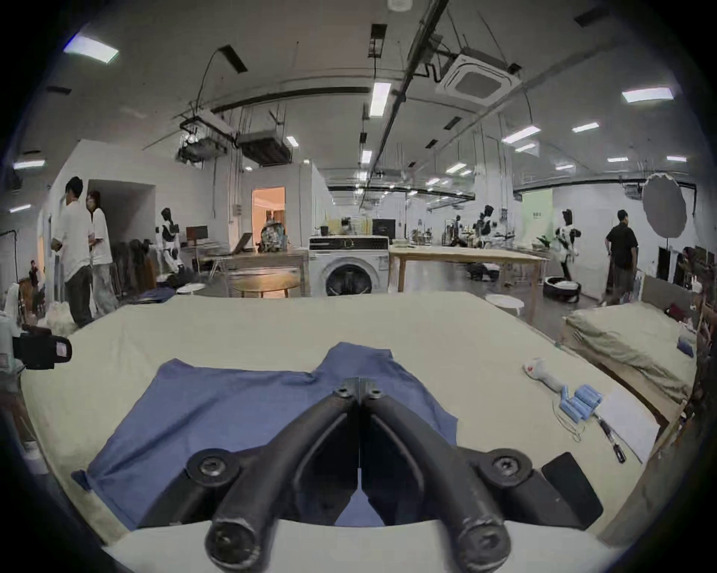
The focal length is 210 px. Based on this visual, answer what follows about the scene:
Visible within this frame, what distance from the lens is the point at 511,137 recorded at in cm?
329.1

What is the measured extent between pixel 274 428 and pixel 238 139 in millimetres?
6261

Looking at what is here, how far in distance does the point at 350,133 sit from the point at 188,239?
282.37 inches

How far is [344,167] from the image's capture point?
26.526 feet

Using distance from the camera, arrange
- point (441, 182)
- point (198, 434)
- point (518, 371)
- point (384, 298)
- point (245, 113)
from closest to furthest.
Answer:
point (198, 434) → point (518, 371) → point (384, 298) → point (245, 113) → point (441, 182)

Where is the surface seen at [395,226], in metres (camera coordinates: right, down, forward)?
(1.448, -2.337, 8.049)

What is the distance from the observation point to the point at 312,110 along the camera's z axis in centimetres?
537.7

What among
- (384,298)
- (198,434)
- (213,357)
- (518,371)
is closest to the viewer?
(198,434)

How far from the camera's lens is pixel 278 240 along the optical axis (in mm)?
1672

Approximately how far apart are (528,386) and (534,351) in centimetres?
19.1

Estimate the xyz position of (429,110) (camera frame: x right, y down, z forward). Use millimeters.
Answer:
(2372, -5891, 5243)

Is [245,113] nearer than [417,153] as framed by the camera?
Yes

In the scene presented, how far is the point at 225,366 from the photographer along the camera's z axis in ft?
1.51

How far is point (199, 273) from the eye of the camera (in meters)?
4.50

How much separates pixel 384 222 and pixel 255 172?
505.7 cm

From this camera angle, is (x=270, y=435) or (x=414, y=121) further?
(x=414, y=121)

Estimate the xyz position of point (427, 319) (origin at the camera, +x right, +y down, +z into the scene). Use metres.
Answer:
(0.259, 0.126, 0.770)

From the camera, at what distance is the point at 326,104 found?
16.662 ft

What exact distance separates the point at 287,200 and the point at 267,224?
4962 mm

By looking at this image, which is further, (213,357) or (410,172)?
(410,172)

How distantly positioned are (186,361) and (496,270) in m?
4.69

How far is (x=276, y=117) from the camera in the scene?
540.9cm

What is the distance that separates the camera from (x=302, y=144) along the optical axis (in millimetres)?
7556
